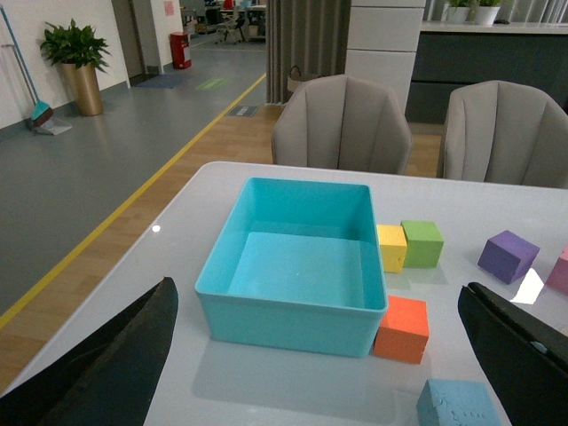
Between the surface at (358, 278) and the surface at (200, 351), the one closer to the camera is the surface at (200, 351).
Looking at the surface at (256, 305) and the surface at (457, 115), the camera sits closer to the surface at (256, 305).
Measured from the camera, the surface at (272, 231) is 0.711 meters away.
